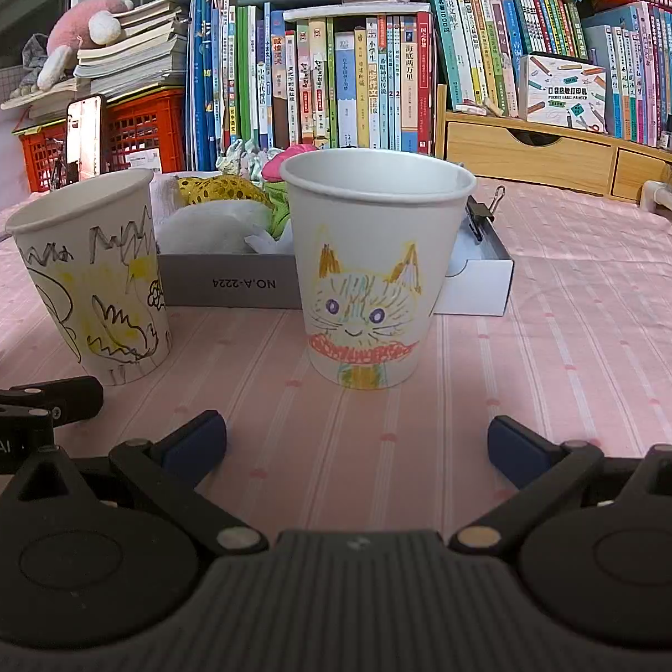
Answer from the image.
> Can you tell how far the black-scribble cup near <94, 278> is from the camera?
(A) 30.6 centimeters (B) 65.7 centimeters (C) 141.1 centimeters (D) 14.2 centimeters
(D) 14.2 centimeters
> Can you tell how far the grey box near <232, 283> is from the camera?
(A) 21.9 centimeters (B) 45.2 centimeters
(A) 21.9 centimeters
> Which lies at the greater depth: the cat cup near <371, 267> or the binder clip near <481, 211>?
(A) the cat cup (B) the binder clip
(B) the binder clip
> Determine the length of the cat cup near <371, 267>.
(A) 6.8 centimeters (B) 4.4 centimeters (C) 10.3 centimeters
(C) 10.3 centimeters
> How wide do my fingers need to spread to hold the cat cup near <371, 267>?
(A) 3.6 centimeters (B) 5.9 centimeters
(B) 5.9 centimeters
